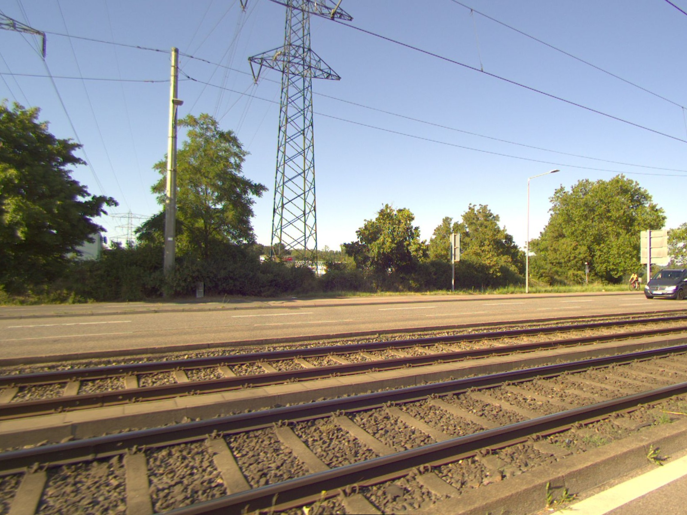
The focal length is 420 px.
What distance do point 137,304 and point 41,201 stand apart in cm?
533

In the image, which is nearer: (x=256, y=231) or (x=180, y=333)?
(x=180, y=333)

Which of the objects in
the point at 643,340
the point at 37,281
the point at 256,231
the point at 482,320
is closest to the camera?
the point at 643,340

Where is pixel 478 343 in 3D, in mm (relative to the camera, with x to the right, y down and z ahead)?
(2892, 1769, 8901)

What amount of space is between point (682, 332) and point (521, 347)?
15.4ft

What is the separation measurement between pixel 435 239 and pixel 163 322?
35.6 m

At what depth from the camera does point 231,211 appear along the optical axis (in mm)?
21446

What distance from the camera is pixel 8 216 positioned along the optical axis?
15.9 m

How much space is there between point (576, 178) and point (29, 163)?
67.8 meters

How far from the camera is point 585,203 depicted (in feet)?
200

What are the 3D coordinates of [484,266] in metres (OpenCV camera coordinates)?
(11.32, 0.70, 33.38)

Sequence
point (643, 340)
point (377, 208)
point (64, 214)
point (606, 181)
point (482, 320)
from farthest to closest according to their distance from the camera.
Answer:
point (606, 181), point (377, 208), point (64, 214), point (482, 320), point (643, 340)

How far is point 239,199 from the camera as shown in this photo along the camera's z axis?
23371 mm

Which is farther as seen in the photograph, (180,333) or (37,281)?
(37,281)

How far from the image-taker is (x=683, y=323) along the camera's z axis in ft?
37.9

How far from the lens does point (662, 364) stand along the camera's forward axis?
7.07 m

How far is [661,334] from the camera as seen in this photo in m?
9.17

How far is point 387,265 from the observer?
95.4ft

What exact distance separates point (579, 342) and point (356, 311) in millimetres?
7948

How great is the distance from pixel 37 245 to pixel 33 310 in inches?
188

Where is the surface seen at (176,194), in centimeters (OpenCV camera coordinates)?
(-865, -314, 2242)

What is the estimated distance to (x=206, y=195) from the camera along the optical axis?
21.9m

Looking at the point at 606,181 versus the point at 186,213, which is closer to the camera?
the point at 186,213
